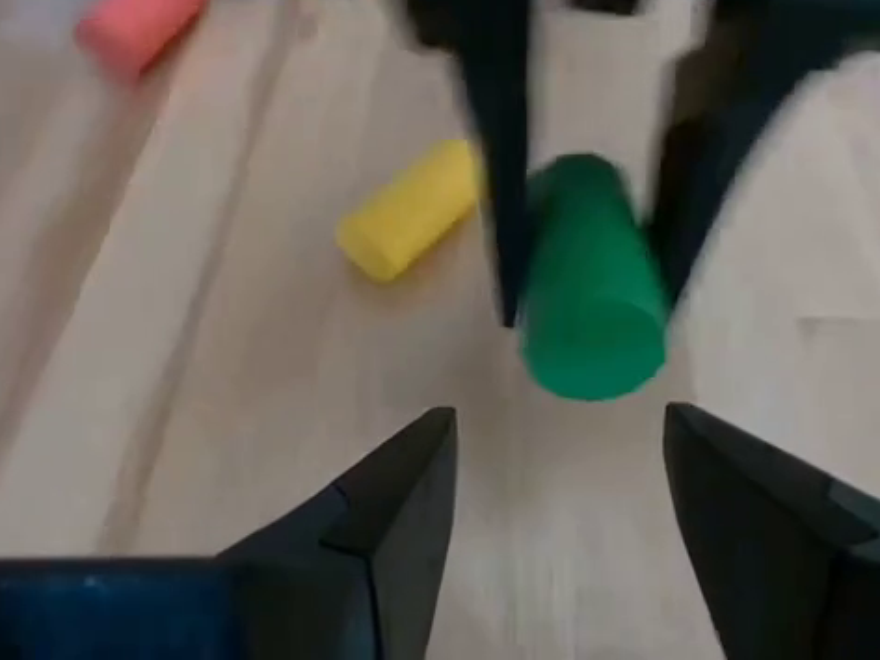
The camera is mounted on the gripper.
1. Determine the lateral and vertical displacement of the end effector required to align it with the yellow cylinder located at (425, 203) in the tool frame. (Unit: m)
Left 0.038 m, up 0.021 m
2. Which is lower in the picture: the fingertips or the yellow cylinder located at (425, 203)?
The fingertips
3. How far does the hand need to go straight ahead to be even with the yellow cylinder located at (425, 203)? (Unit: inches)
About 5.2 in
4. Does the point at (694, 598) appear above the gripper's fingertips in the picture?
No
